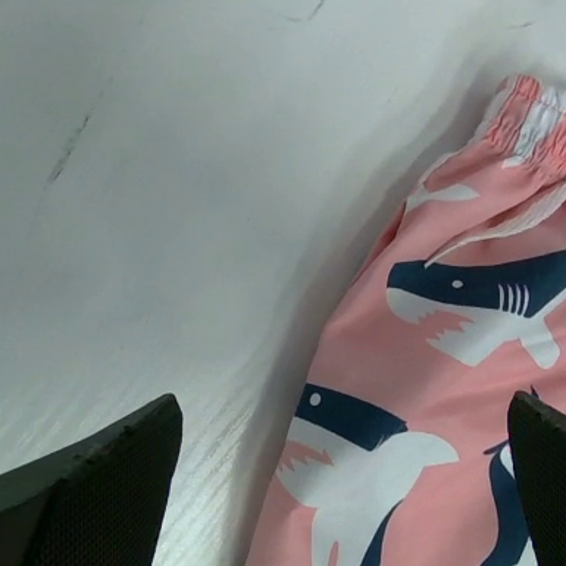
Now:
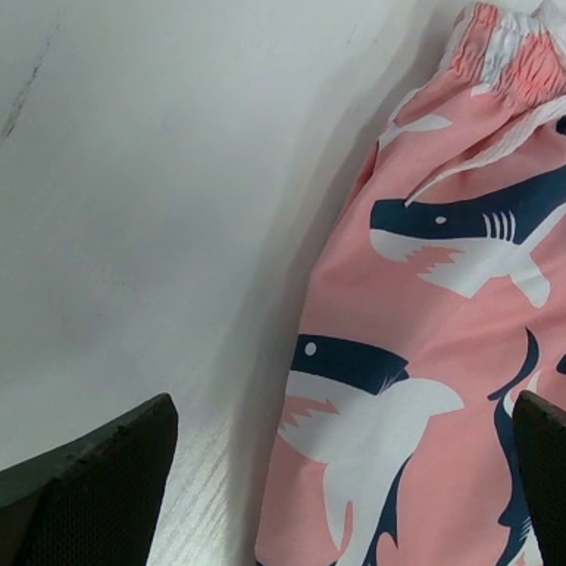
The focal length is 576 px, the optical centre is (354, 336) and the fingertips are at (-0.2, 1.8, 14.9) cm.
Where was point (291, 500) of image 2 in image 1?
[279, 539]
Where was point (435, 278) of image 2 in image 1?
[443, 345]
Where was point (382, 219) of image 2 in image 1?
[400, 280]
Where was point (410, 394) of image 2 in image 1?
[407, 446]
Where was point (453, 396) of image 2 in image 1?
[449, 449]
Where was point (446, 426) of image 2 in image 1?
[439, 476]
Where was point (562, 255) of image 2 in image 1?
out of view
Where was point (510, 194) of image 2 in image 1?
[528, 268]
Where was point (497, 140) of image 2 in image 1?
[523, 210]
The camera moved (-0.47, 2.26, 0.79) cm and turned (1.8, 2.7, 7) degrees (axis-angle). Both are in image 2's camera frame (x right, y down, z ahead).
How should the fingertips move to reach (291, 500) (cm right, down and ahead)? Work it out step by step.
Same point in image 1: (279, 539)
Lens distortion: small
Corrected for the turn = (279, 539) rotated by (-1.8, -2.7, -7) degrees = (277, 570)
Shift in y = 570 - 500 = 70 px
Pixels from centre = 570 - 336 = 234 px
Depth = (focal length * move down - pixels from centre * move ahead) / shift = (576 * 2.26 - 234 * 0.79) / 70 = (1301.76 - 184.86) / 70 = 1116.9 / 70 = 16.0 cm
Right of the camera = (x - centre x) * depth / focal length = (291 - 354) * 16.0 / 576 = -1.8 cm
Down from the camera = (y - centre y) * depth / focal length = (500 - 336) * 16.0 / 576 = 4.6 cm
From the fingertips = (right, down, depth) - fingertips = (-1.8, 4.6, 16.0) - (-0.2, 1.8, 14.9) = (-1.6, 2.8, 1.1) cm
Between the fingers? no
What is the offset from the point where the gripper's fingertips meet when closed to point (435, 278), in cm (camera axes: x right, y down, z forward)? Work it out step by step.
Same point in image 1: (443, 345)
Lens distortion: small
Corrected for the turn = (443, 345) rotated by (-1.8, -2.7, -7) degrees = (417, 354)
Shift in y = 354 - 278 = 76 px
Pixels from centre = 354 - 336 = 18 px
Depth = (focal length * move down - pixels from centre * move ahead) / shift = (576 * 2.26 - 18 * 0.79) / 76 = (1301.76 - 14.22) / 76 = 1287.54 / 76 = 16.9 cm
Right of the camera = (x - centre x) * depth / focal length = (435 - 354) * 16.9 / 576 = 2.4 cm
Down from the camera = (y - centre y) * depth / focal length = (278 - 336) * 16.9 / 576 = -1.7 cm
From the fingertips = (right, down, depth) - fingertips = (2.4, -1.7, 16.9) - (-0.2, 1.8, 14.9) = (2.6, -3.5, 2.0) cm
Between the fingers? no
